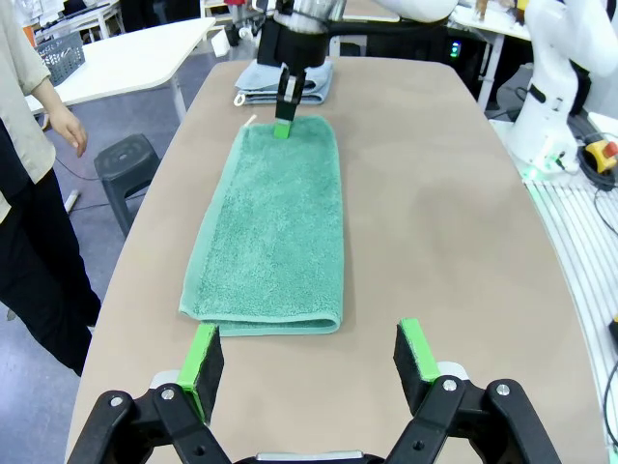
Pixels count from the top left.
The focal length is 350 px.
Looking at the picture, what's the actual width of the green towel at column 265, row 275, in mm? Looks like 182 mm.
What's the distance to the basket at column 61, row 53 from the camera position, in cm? That's 89.0 cm.
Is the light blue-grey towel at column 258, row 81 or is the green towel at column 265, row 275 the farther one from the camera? The light blue-grey towel sits farther back.
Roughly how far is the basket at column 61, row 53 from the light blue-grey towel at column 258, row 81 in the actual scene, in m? 0.870 m or so.
